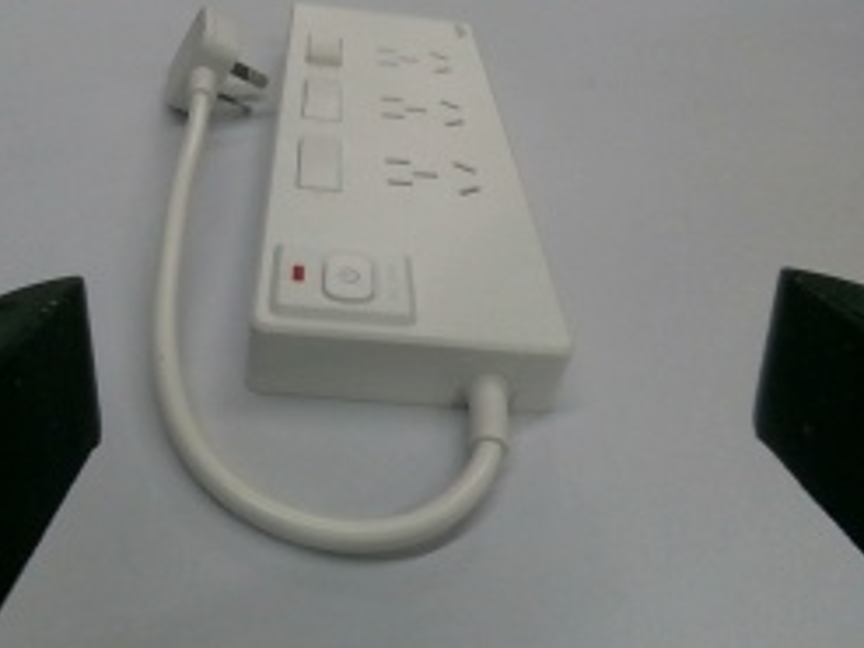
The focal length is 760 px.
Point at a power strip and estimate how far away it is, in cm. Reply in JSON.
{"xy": [404, 299], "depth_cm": 20.5}
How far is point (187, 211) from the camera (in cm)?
23.5
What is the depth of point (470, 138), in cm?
27.9
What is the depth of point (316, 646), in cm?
15.8
